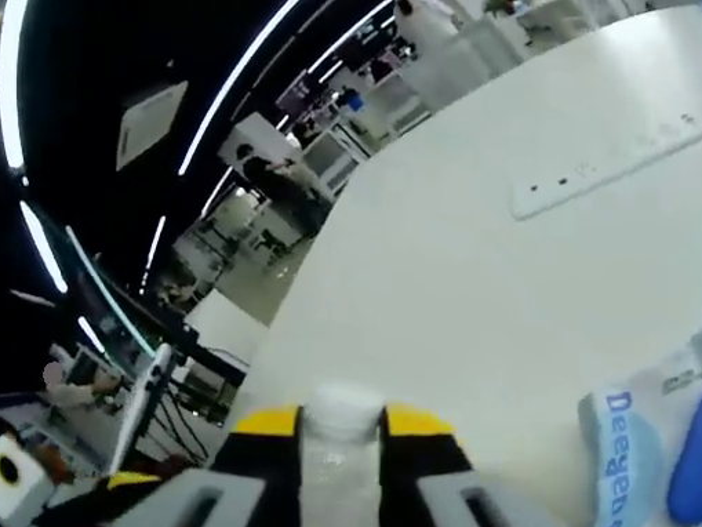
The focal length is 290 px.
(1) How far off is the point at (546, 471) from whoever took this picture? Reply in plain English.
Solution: It's about 0.3 ft away.
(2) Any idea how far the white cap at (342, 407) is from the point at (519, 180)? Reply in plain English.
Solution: About 1.0 ft apart.
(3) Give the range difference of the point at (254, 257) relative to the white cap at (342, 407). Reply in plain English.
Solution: 15.2 ft behind.
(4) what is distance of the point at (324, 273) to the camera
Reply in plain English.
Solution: It's 1.6 ft away.
